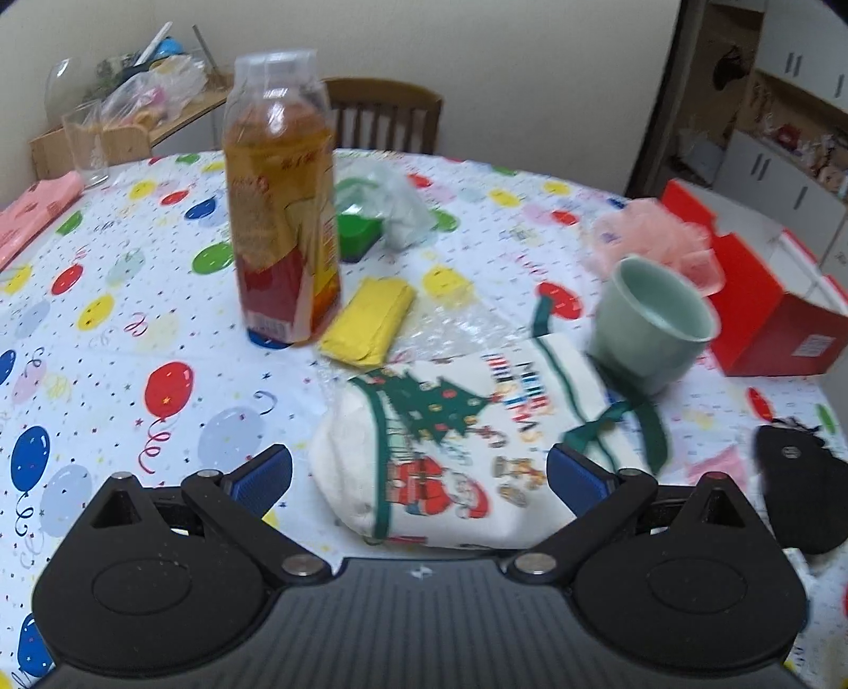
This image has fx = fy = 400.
Not the length, the width: how wide is the yellow cloth near <363, 331>? Give it in metres. Reply in plain English. Looks like 0.040 metres.
closer one? the green ceramic cup / the yellow cloth near <363, 331>
Reply in plain English. It looks like the green ceramic cup is nearer.
